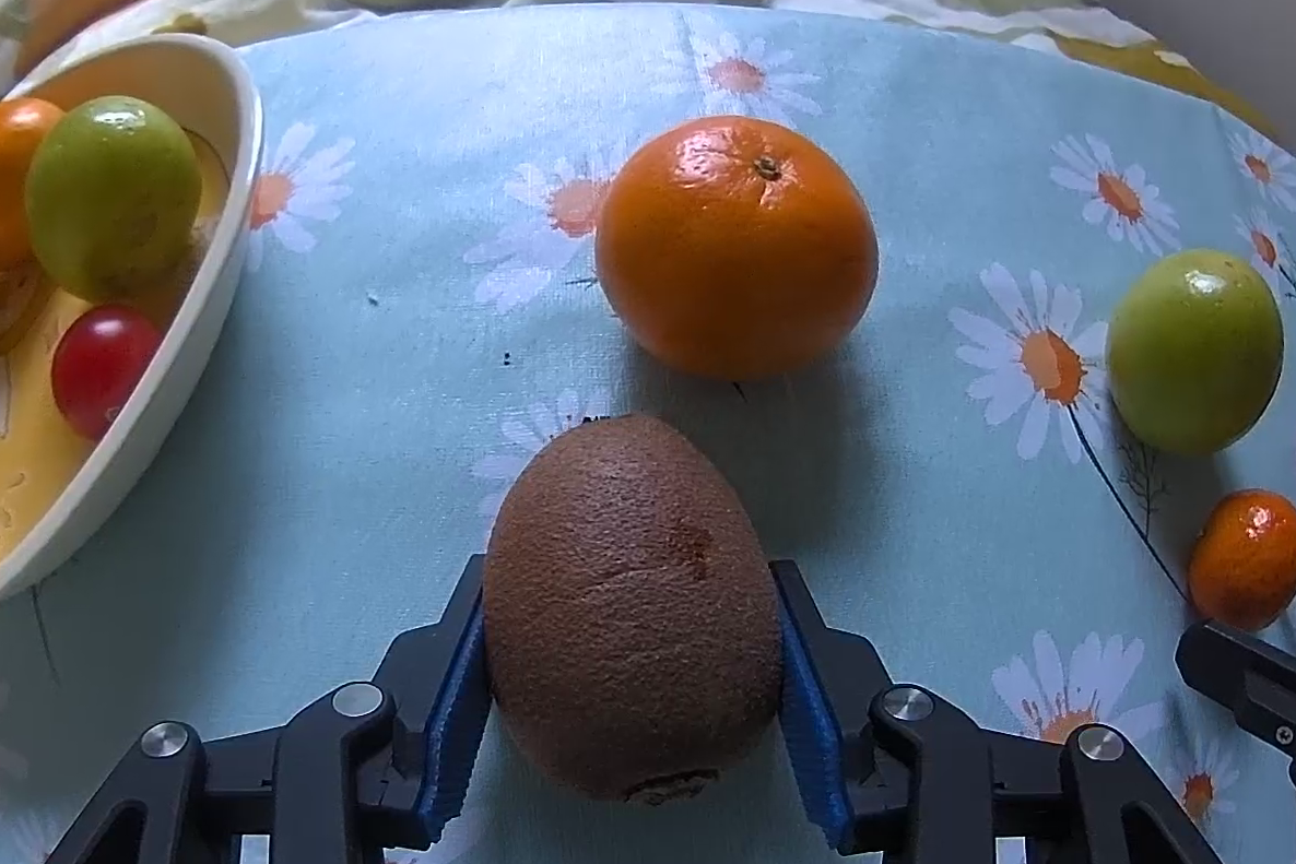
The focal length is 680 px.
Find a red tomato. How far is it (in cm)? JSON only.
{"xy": [107, 347], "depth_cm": 11.3}
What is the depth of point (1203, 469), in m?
0.14
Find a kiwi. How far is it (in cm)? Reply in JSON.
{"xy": [629, 600], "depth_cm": 9.1}
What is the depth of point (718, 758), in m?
0.09
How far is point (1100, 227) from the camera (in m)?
0.18
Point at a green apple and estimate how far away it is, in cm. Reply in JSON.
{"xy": [1194, 338], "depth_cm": 11.7}
